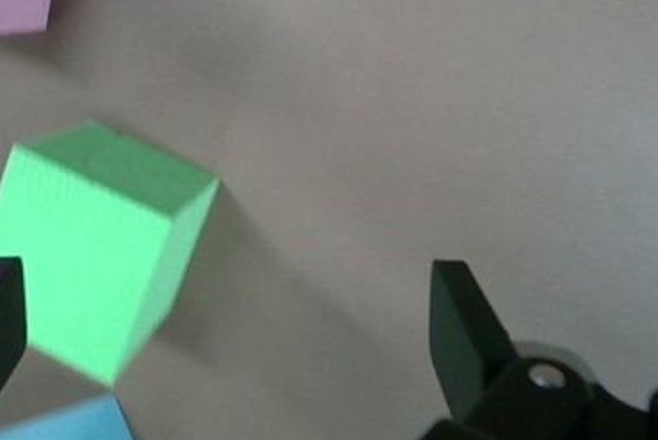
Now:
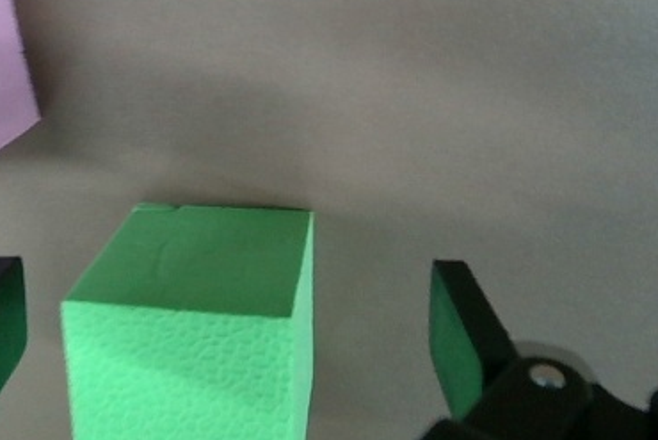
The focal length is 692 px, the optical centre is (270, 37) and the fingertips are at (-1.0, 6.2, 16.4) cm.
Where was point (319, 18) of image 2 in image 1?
[282, 30]
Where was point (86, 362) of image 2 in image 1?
[10, 196]
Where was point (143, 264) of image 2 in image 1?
[79, 151]
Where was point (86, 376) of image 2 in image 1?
[6, 207]
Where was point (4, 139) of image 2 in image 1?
[17, 27]
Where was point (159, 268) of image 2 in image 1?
[90, 157]
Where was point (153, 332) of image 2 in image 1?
[68, 190]
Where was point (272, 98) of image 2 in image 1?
[224, 79]
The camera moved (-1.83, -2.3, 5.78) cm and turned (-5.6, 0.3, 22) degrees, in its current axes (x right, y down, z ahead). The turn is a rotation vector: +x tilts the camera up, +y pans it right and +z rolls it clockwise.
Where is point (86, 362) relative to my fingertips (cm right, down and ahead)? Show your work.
In image 1: (10, 196)
Lens distortion: small
Without the rotation = (10, 196) rotated by (5.6, -0.3, -22) degrees = (76, 212)
Disparity in y = 212 - 362 = -150 px
Pixels from centre = 212 - 37 = 175 px
Depth = (focal length * move down - pixels from centre * move ahead) / disparity = (692 * (-2.3) - 175 * 5.78) / (-150) = (-1591.6 - 1011.5) / (-150) = -2603.1 / (-150) = 17.4 cm
Right of the camera = (x - centre x) * depth / focal length = (86 - 270) * 17.4 / 692 = -4.6 cm
Down from the camera = (y - centre y) * depth / focal length = (362 - 37) * 17.4 / 692 = 8.2 cm
Offset = (right, down, depth) - fingertips = (-4.6, 8.2, 17.4) - (-1.0, 6.2, 16.4) = (-3.6, 2.0, 1.0) cm
Between the fingers? no
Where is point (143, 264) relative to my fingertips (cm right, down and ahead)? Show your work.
In image 1: (79, 151)
Lens distortion: small
Without the rotation = (79, 151) rotated by (5.6, -0.3, -22) degrees = (121, 147)
Disparity in y = 147 - 264 = -117 px
Pixels from centre = 147 - 37 = 110 px
Depth = (focal length * move down - pixels from centre * move ahead) / disparity = (692 * (-2.3) - 110 * 5.78) / (-117) = (-1591.6 - 635.8) / (-117) = -2227.4 / (-117) = 19.0 cm
Right of the camera = (x - centre x) * depth / focal length = (143 - 270) * 19.0 / 692 = -3.5 cm
Down from the camera = (y - centre y) * depth / focal length = (264 - 37) * 19.0 / 692 = 6.2 cm
Offset = (right, down, depth) - fingertips = (-3.5, 6.2, 19.0) - (-1.0, 6.2, 16.4) = (-2.5, 0.0, 2.6) cm
Between the fingers? no
